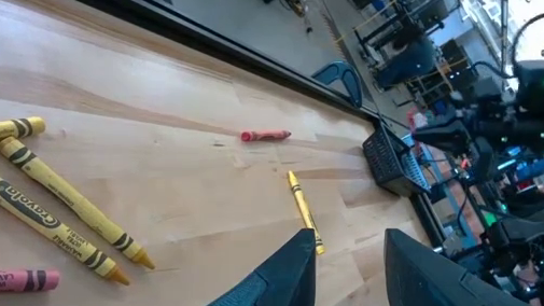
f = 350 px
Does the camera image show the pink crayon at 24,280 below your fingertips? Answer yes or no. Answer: Yes.
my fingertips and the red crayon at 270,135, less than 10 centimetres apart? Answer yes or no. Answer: No.
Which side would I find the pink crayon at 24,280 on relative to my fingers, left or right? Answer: I'd say left.
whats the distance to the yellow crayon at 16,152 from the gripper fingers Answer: Approximately 16.9 centimetres.
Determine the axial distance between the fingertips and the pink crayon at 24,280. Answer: Around 2.5 centimetres forward.
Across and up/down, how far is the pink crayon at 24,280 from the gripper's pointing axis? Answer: Move the gripper 13.4 centimetres left and 3.1 centimetres down.
